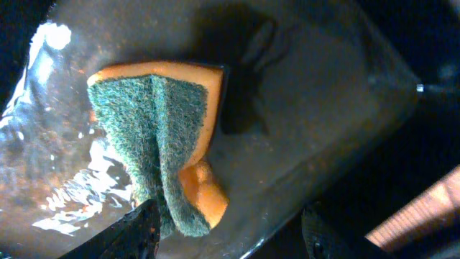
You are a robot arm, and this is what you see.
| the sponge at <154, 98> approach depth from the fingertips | 19 millimeters |
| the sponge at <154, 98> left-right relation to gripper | left |
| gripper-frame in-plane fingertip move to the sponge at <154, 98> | left: 30 millimeters; up: 42 millimeters |
